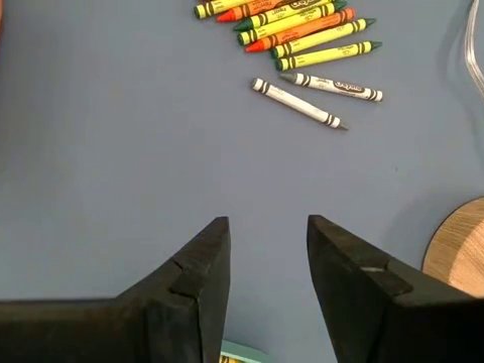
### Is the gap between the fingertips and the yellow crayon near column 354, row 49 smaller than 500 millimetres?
yes

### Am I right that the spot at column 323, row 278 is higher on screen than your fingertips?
no

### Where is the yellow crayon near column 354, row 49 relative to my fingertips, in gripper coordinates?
83 millimetres to the right / 61 millimetres up / 185 millimetres forward

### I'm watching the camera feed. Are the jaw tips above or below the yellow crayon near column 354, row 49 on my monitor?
below

